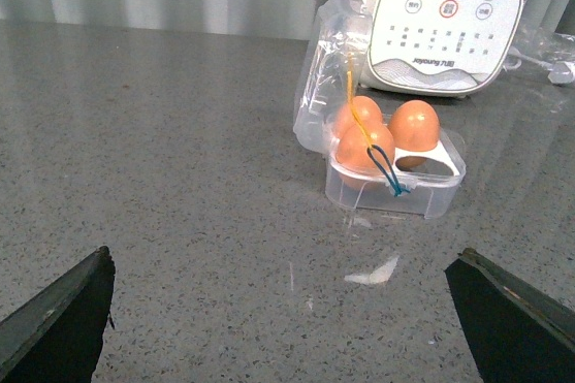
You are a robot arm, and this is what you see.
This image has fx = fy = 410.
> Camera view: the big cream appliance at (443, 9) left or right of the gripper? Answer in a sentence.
Measured against the claw, the big cream appliance at (443, 9) lies right.
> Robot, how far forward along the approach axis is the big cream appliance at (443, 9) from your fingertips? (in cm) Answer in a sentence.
Ignoring sideways offset, the big cream appliance at (443, 9) is ahead of the fingertips along the approach axis by 39.7 centimeters.
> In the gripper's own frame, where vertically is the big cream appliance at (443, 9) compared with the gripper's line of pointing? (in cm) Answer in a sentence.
The up/down offset of the big cream appliance at (443, 9) from the tool axis, in the gripper frame, is 0.4 centimeters up.
